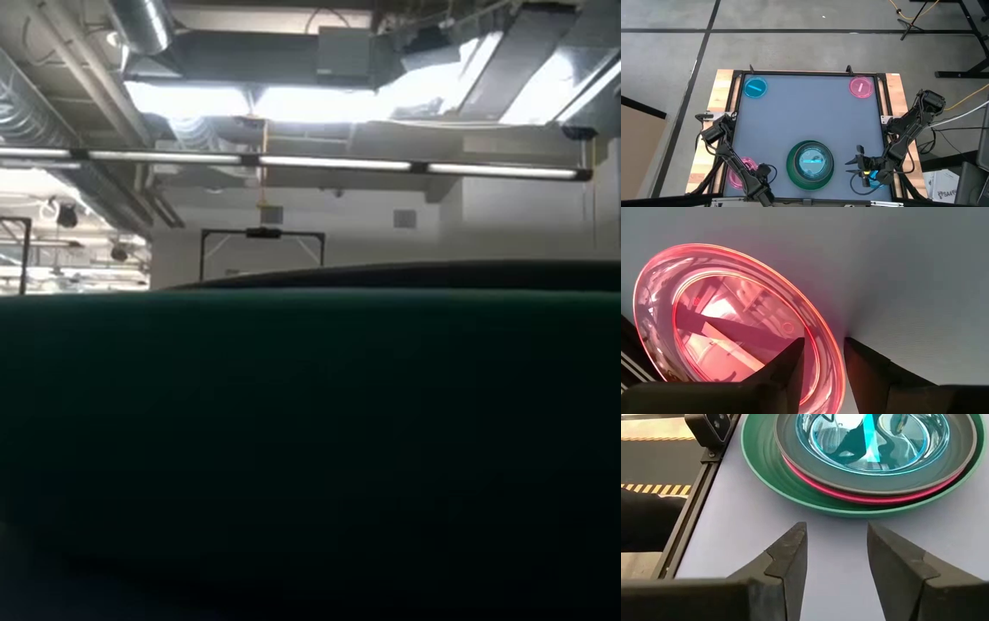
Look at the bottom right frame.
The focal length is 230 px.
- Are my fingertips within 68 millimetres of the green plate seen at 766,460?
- no
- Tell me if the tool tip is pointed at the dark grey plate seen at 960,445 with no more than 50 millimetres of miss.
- no
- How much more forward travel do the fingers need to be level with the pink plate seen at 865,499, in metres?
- roughly 0.083 metres
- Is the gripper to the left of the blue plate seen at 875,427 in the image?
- yes
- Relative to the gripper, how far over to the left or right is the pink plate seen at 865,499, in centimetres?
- 3.0 centimetres right
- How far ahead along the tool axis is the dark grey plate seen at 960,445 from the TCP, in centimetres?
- roughly 12.9 centimetres
